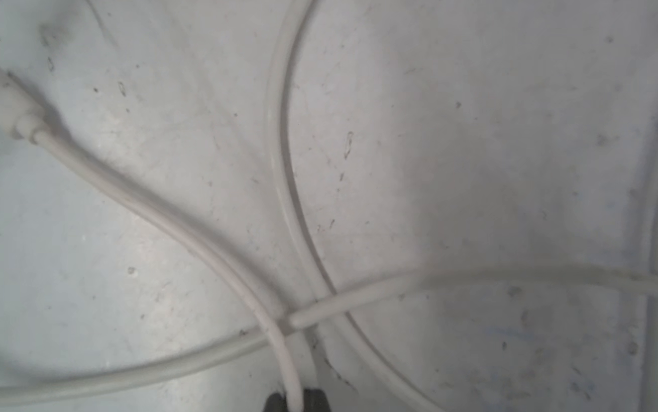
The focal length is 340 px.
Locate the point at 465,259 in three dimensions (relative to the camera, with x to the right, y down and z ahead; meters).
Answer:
(0.039, 0.015, 0.104)

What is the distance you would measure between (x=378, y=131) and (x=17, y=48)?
0.105 metres

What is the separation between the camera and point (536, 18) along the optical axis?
0.105 m

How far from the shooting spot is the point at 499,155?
104mm

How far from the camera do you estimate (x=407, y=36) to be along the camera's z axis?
0.331 ft

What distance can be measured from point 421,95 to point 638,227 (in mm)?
74

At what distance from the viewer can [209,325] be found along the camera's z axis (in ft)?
0.313

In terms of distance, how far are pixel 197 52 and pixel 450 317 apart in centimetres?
10.3

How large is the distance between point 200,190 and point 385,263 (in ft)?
0.189

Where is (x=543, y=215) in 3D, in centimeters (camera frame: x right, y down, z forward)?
(6.2, 0.3, 10.6)

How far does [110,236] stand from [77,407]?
49mm

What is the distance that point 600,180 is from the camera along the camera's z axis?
0.353 feet

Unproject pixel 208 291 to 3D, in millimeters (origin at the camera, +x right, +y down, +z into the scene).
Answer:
(-36, 23, 95)

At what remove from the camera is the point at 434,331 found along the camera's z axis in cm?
10.3

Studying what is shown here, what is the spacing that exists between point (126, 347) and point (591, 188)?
0.471ft

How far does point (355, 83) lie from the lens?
3.91 inches

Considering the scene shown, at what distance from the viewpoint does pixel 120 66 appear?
92 mm

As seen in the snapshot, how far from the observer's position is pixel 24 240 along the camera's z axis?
8.9cm
